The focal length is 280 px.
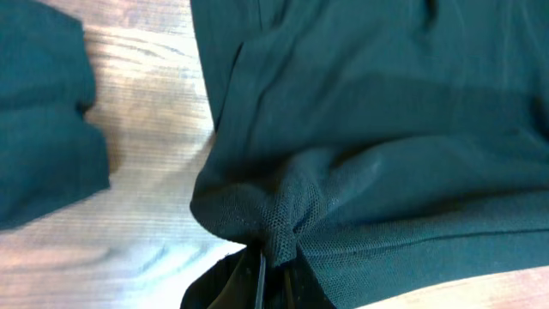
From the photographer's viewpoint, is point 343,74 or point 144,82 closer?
point 144,82

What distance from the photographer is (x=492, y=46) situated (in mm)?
257

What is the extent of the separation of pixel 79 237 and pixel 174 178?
81 millimetres

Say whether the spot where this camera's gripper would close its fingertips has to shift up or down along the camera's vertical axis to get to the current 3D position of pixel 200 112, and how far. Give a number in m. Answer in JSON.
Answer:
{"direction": "up", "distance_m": 0.067}

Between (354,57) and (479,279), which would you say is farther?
(479,279)

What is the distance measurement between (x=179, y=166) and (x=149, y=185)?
2.7 cm

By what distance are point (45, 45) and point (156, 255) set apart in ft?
0.523

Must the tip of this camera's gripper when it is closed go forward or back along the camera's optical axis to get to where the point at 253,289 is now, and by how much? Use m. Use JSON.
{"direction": "back", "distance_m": 0.033}

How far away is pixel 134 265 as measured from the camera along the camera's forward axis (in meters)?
0.217

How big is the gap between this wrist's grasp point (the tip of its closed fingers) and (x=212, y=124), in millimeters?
143

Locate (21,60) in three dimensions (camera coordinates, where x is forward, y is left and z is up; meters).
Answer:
(0.155, 0.143, 0.053)

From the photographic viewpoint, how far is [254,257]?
0.078 meters

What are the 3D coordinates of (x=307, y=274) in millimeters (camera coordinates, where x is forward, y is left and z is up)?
(69, -8, -30)

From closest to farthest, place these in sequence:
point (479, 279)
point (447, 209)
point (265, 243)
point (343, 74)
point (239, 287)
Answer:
point (239, 287)
point (265, 243)
point (343, 74)
point (447, 209)
point (479, 279)

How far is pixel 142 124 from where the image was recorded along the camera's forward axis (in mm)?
206

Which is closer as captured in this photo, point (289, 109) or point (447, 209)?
point (289, 109)

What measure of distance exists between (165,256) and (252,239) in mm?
162

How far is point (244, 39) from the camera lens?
210 millimetres

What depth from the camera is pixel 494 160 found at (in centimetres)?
26.9

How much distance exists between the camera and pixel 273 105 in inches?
8.55

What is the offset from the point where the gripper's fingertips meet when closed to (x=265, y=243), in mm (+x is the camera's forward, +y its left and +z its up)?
(-8, 2, 6)

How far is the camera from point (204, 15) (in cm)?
20.5

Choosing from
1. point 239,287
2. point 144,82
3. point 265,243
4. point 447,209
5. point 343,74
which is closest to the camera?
point 239,287

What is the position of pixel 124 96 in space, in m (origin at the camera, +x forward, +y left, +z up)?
(0.201, 0.109, 0.042)

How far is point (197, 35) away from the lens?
20.6 cm

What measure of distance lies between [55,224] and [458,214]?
0.334 m

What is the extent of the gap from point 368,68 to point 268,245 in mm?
192
